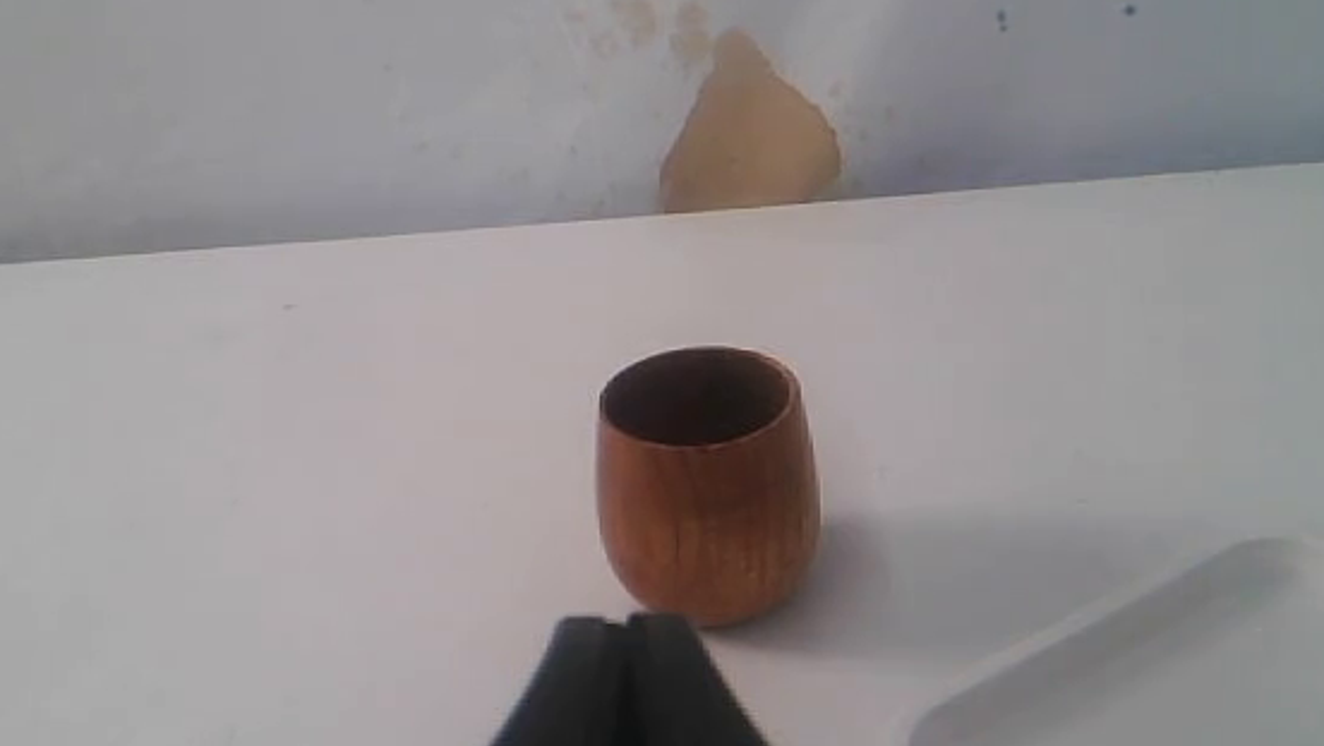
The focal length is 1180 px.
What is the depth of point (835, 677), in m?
0.37
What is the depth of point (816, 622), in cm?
39.5
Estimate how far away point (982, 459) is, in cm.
46.4
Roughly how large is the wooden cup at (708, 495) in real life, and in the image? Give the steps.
Real size ≈ 9.4 cm
Endpoints: (708, 349), (708, 624)
Size in pixels = 624 − 349 = 275 px
